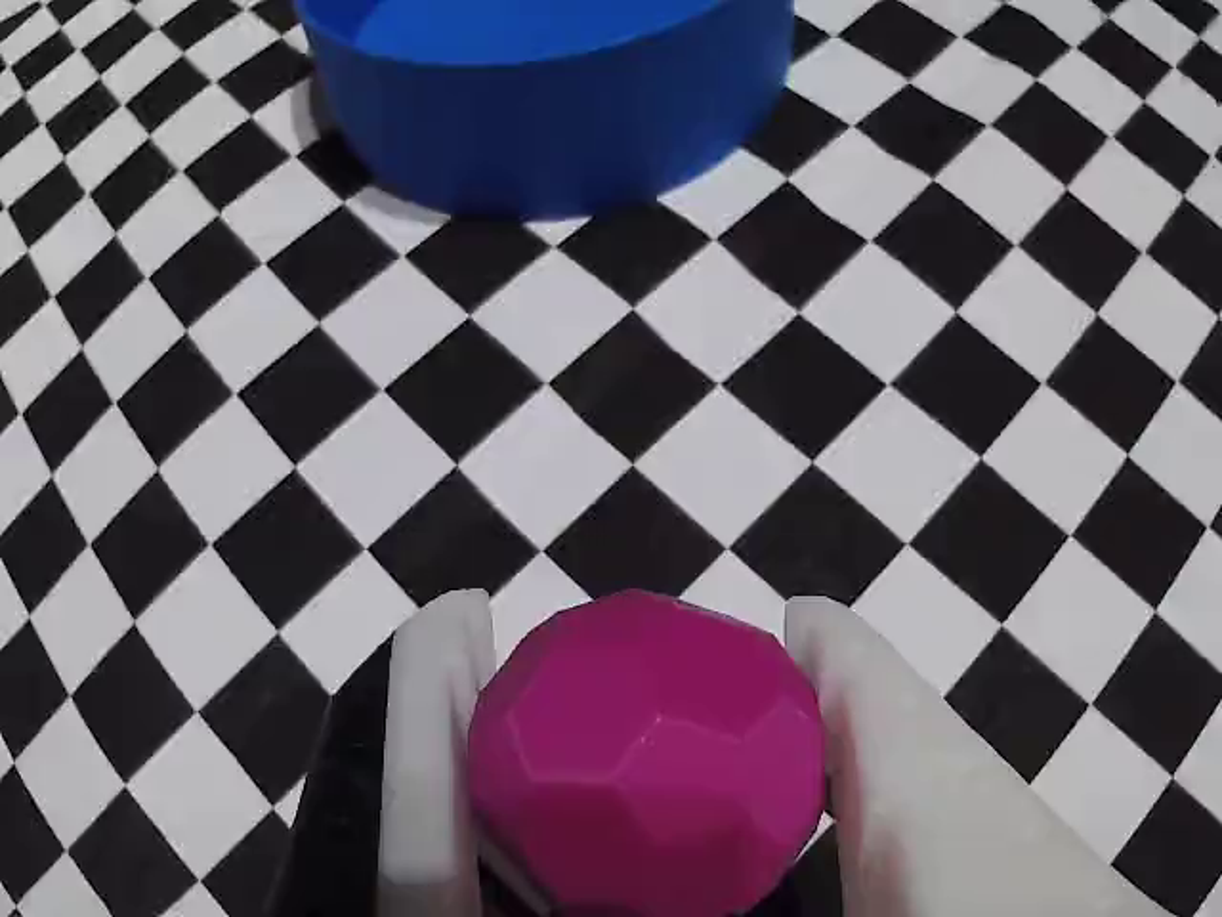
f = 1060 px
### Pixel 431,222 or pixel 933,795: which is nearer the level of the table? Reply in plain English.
The one that's lower is pixel 431,222.

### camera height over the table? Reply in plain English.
The lens's height over the table is 0.152 meters.

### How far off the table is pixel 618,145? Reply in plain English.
Relative to the table, the height of pixel 618,145 is 0.018 meters.

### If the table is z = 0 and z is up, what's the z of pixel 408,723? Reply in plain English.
Pixel 408,723 is 0.060 meters above the table.

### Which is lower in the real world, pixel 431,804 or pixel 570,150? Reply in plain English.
The one that's lower is pixel 570,150.

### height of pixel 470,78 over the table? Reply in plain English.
Measured up from the table, pixel 470,78 is at 0.039 meters.

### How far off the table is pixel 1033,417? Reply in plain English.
Pixel 1033,417 is 0.000 meters above the table.

